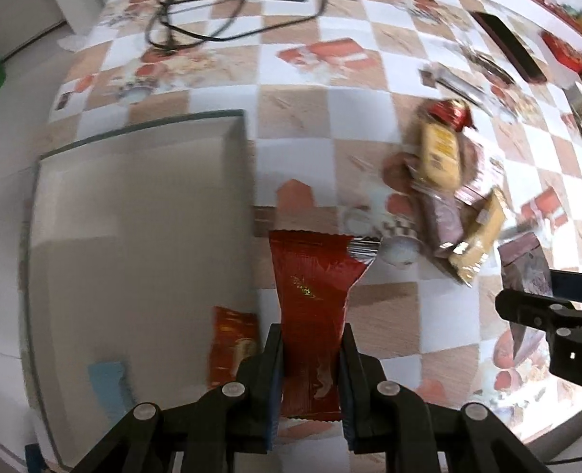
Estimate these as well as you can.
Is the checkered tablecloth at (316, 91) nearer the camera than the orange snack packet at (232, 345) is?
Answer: no
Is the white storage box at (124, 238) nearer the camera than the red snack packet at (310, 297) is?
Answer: no
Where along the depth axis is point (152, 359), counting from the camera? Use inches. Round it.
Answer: 8 inches
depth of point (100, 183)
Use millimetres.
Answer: 227 millimetres
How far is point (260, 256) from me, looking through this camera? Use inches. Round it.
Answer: 9 inches
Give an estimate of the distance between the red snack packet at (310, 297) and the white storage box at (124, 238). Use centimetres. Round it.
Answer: 19 centimetres
